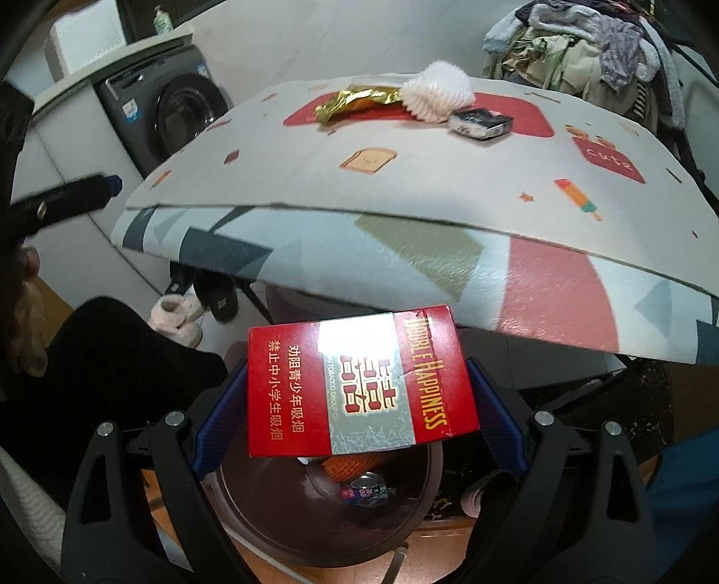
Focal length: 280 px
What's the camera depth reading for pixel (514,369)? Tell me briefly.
About 57 centimeters from the camera.
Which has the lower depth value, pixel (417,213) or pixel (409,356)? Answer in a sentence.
Pixel (409,356) sits closer.
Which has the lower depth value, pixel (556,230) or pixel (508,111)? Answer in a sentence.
That's pixel (556,230).
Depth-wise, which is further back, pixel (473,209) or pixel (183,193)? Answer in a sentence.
Pixel (183,193) is deeper.
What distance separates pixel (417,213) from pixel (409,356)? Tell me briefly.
roughly 11 centimeters
